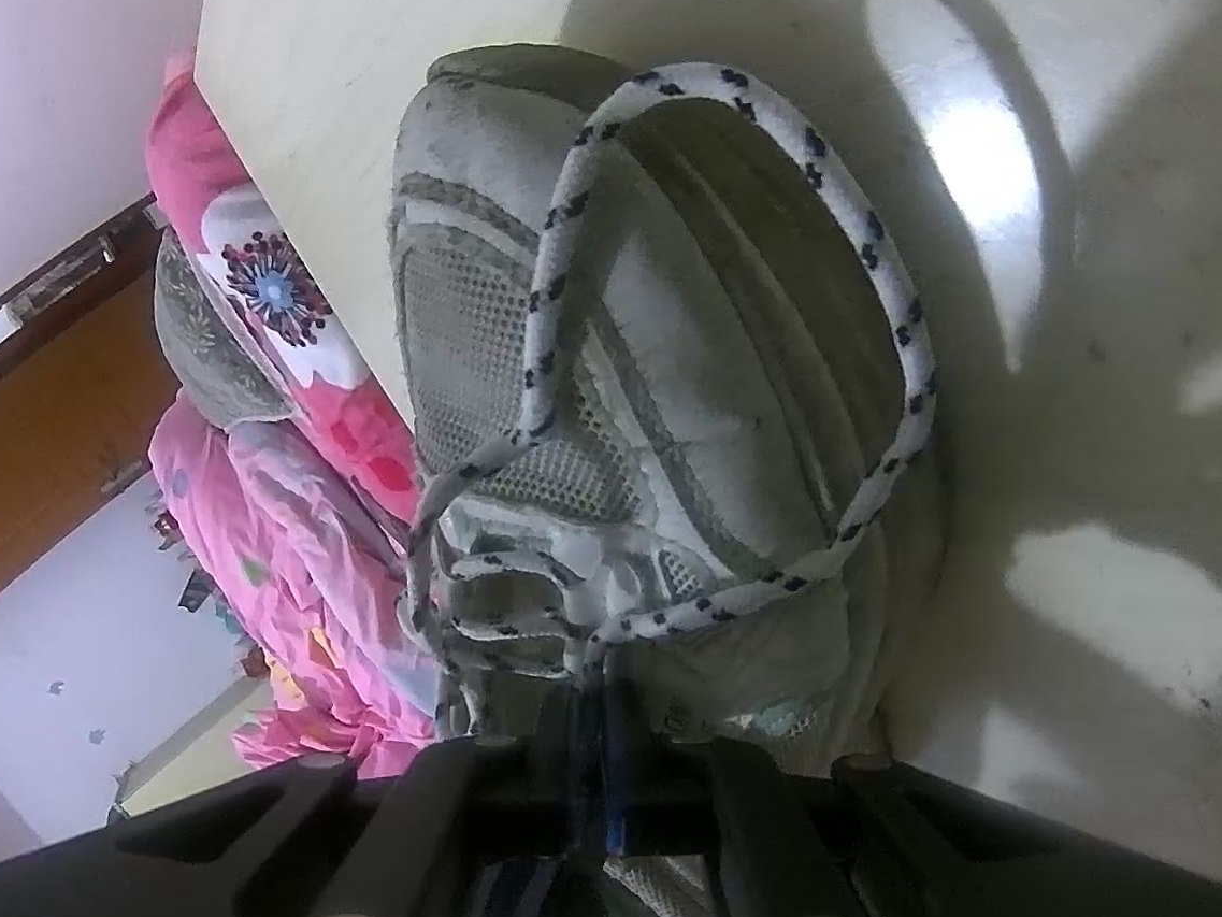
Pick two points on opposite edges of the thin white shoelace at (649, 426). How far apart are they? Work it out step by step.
Physical size ≈ 5.8 cm
Edge pixels: (524, 373), (873, 522)
Size in the image = √((873 - 524)² + (522 - 373)²) = 379 px
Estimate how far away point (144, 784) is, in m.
2.76
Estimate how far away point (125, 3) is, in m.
1.24
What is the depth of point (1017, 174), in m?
0.10
